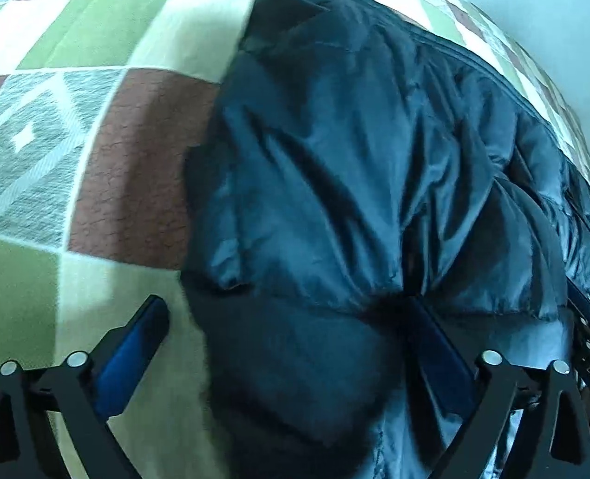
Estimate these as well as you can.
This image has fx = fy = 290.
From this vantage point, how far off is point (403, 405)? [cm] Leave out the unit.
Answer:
9.2
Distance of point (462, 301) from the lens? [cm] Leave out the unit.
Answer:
10.6
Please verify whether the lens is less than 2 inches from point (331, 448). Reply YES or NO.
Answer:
NO.
